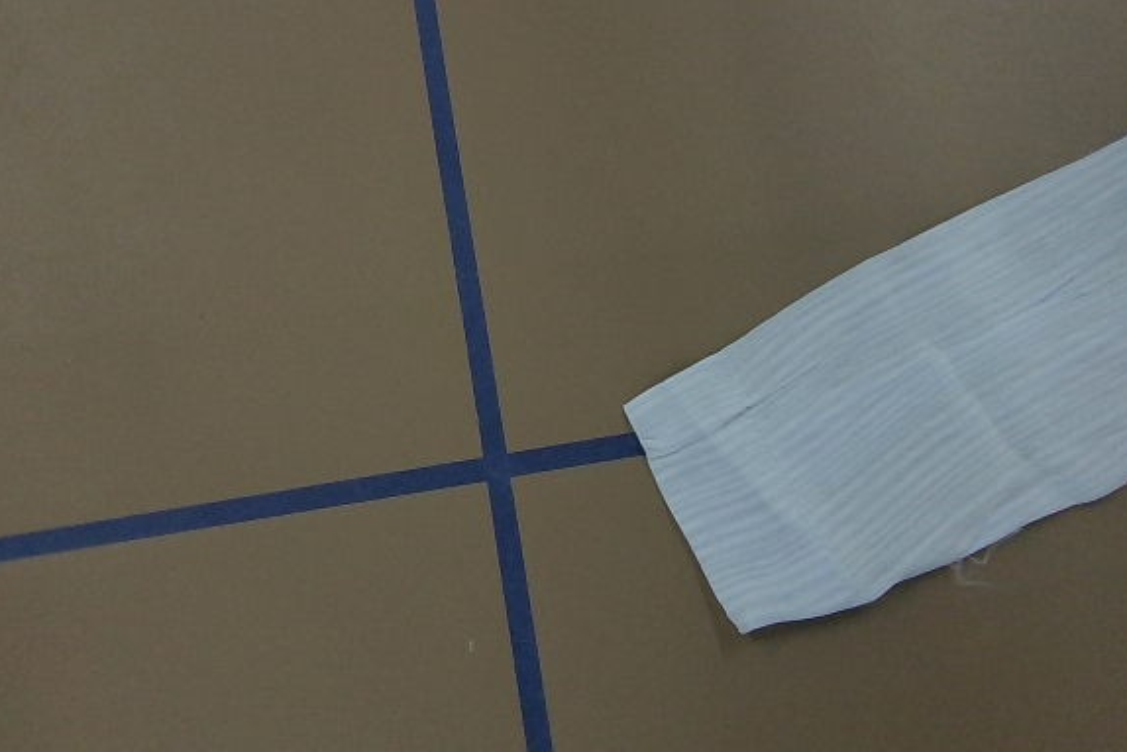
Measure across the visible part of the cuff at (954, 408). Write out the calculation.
Physical size ≈ 12.3 cm
Edge pixels: (881, 254), (1013, 532)
Size in pixels = √((1013 - 881)² + (532 - 254)²) = 308 px
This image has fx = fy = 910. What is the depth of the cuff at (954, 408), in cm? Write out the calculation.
Distance from the camera = focal length × physical size / size in pixels = 910 × 12.3 / 308 = 36.3 cm
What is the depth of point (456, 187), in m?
0.406
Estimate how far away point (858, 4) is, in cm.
42.3
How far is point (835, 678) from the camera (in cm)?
35.4
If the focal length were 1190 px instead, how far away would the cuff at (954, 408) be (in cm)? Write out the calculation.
Distance from the camera = focal length × physical size / size in pixels = 1190 × 12.3 / 308 = 47.5 cm
